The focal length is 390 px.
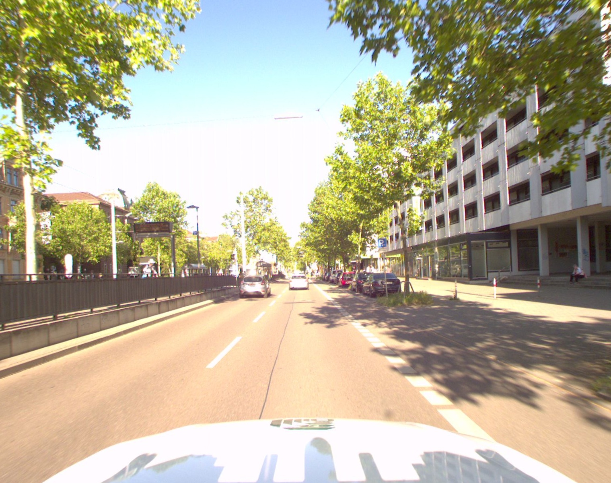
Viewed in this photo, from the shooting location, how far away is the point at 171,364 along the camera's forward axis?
6179mm

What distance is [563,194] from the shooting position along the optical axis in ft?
78.0

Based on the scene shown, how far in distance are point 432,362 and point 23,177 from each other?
31.1 feet

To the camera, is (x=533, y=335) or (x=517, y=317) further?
(x=517, y=317)

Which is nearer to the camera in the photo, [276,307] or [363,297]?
[276,307]

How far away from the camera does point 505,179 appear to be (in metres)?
30.5

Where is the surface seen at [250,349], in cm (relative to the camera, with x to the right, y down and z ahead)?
(-107, 205, 728)

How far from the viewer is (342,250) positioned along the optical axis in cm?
4010

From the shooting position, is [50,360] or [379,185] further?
[379,185]

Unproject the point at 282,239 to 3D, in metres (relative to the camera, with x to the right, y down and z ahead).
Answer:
(-2.82, -0.16, 47.19)

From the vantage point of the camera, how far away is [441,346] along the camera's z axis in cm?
753

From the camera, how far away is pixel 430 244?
41.8 m

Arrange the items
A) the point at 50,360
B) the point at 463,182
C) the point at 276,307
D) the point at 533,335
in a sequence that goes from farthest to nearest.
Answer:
the point at 463,182
the point at 276,307
the point at 533,335
the point at 50,360

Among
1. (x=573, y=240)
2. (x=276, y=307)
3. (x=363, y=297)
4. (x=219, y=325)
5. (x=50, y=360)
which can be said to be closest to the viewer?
(x=50, y=360)

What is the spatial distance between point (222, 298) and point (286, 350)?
49.9 feet

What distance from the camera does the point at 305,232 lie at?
45209 millimetres

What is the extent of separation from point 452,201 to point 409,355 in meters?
37.3

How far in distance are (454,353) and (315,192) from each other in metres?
35.4

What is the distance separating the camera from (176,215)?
47427 millimetres

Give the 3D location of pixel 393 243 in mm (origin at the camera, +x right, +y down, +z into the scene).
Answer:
(14867, 433, 66963)

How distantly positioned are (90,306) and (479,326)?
9750 mm

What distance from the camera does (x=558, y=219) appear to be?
26607 mm

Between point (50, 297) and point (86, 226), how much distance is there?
142ft
